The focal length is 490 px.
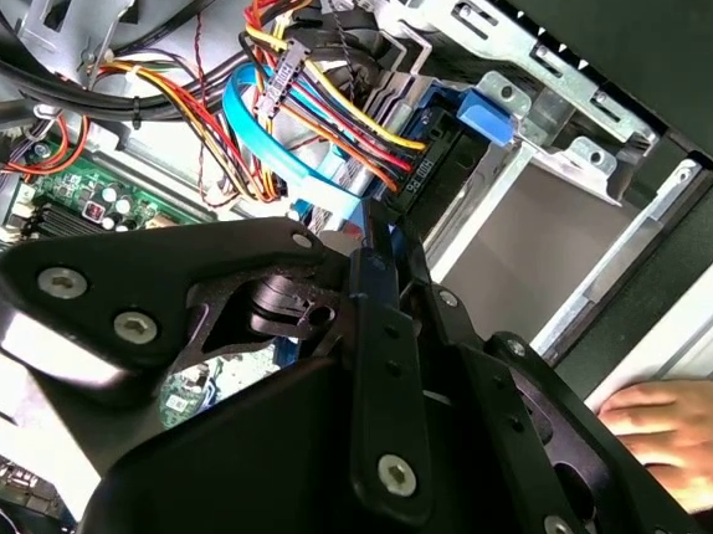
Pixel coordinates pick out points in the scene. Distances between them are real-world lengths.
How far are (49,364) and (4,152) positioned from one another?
22.7 cm

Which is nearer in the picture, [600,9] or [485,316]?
[600,9]

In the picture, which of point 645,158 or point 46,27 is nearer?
point 645,158

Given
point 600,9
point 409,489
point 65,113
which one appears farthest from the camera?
point 65,113

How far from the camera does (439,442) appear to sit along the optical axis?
0.08m

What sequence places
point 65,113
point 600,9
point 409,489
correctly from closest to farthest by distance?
point 409,489 → point 600,9 → point 65,113

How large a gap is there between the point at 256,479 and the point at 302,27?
0.20 meters

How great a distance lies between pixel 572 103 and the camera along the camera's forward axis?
0.446ft

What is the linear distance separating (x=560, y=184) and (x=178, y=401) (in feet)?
0.93

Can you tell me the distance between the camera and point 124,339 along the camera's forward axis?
0.220ft

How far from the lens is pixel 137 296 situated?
0.07 m

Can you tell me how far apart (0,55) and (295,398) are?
186 millimetres

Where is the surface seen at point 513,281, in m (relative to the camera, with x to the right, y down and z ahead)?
(0.076, 0.007, 0.238)

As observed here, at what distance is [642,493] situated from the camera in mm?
86

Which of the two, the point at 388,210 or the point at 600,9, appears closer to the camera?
the point at 600,9

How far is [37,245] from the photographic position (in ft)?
0.24

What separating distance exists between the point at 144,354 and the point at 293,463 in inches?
1.00

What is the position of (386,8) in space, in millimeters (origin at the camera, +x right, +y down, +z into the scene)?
(13, -108, 204)

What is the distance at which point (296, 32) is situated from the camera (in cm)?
20.9

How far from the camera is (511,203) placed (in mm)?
277

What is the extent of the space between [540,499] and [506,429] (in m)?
0.01

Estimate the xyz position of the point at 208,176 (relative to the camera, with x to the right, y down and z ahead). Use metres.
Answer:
(-0.089, -0.054, 0.295)

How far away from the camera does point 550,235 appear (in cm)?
22.3
